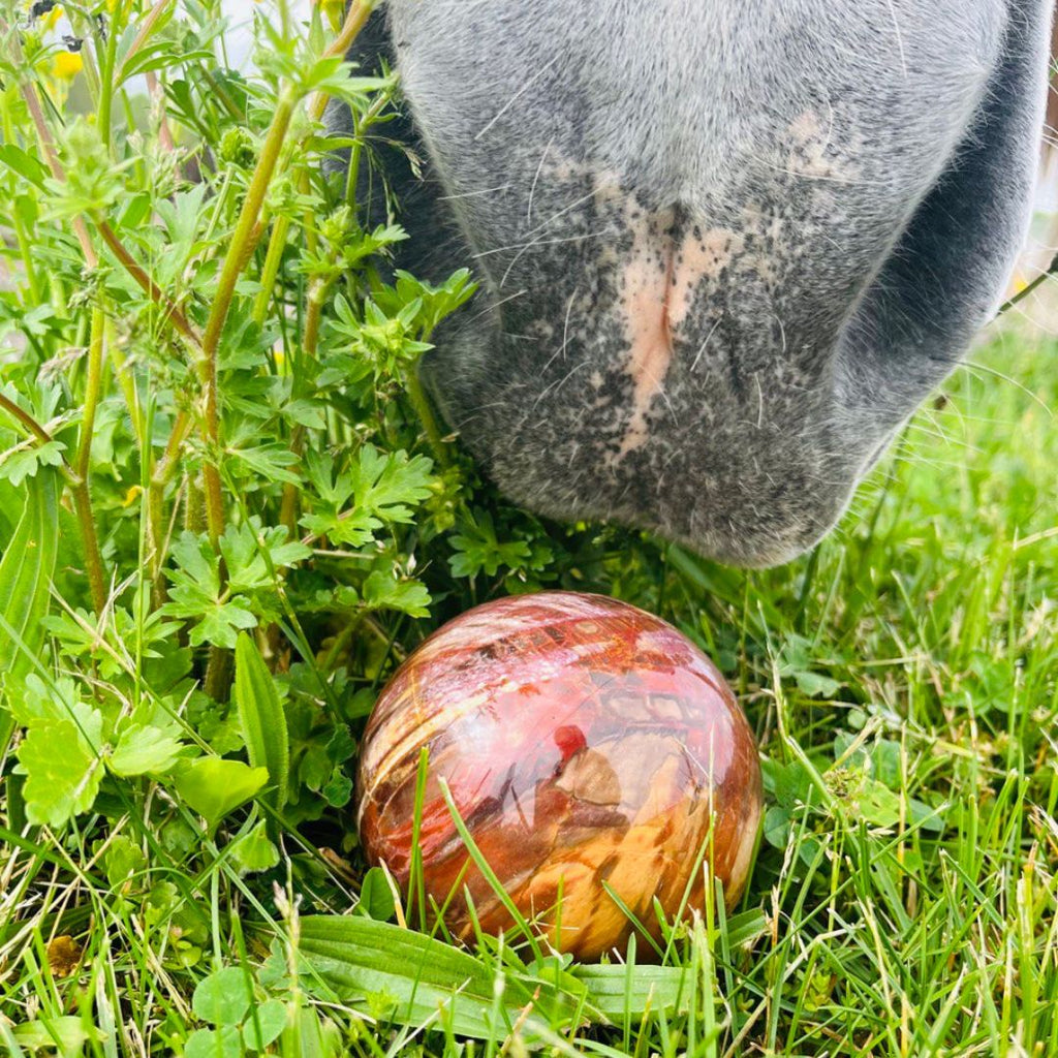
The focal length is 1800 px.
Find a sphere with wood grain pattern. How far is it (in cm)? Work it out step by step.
Position in the image: (561, 769)
Edge pixels: (364, 738), (757, 804)
Size in the image = sqrt((757 - 364)^2 + (804 - 738)^2) = 399 px
Physical size: about 11.0 cm
Distance from the camera = focal length * physical size / size in the image = 1800 * 11.0 / 399 = 49.6 cm
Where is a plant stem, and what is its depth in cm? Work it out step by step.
Position in the image: (227, 294)
Edge pixels: (212, 541), (288, 88)
Size in the image = sqrt((288 - 212)^2 + (541 - 88)^2) = 459 px
Physical size: about 12.3 cm
Distance from the camera = focal length * physical size / size in the image = 1800 * 12.3 / 459 = 48.2 cm
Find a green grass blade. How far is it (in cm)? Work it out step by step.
Position in the image: (262, 717)
Edge pixels: (241, 634), (281, 808)
Size in the image = sqrt((281 - 241)^2 + (808 - 634)^2) = 179 px
Physical size: about 5.1 cm
Distance from the camera = focal length * physical size / size in the image = 1800 * 5.1 / 179 = 51.3 cm
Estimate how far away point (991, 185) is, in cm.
51.2
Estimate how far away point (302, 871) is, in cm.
52.4
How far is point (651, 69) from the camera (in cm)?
46.2
